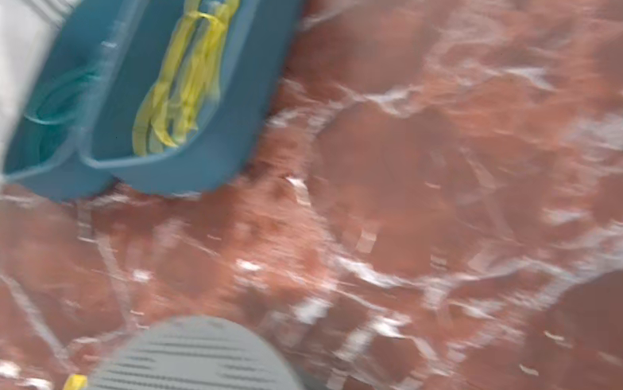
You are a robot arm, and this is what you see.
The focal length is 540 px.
Which is closer: point column 176, row 108, point column 535, row 237?
Answer:
point column 535, row 237
Which is closer: point column 525, row 160, point column 282, row 37?
Answer:
point column 525, row 160
Which is closer: point column 437, row 229, point column 168, row 76?
Answer:
point column 437, row 229
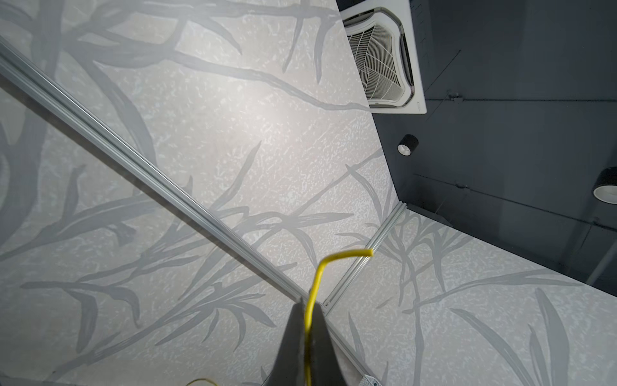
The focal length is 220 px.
Which is closer: point column 135, row 246, point column 51, row 189?
Answer:
point column 51, row 189
Which is closer: point column 208, row 97, point column 438, row 255?
Answer:
point column 208, row 97
Which is closer: point column 352, row 331, point column 137, row 134?
Answer:
point column 137, row 134
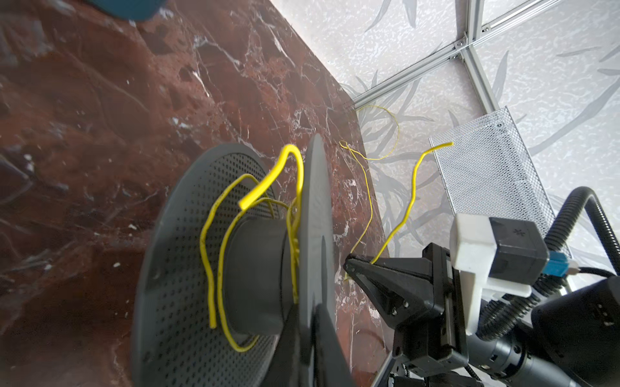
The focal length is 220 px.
Which is closer: point column 509, row 81, point column 482, row 290?
Answer:
point column 482, row 290
Which is closer: point column 135, row 248, point column 115, row 42?
Answer:
point column 135, row 248
Which is closer: point column 89, row 336, point column 285, row 61?
Answer:
point column 89, row 336
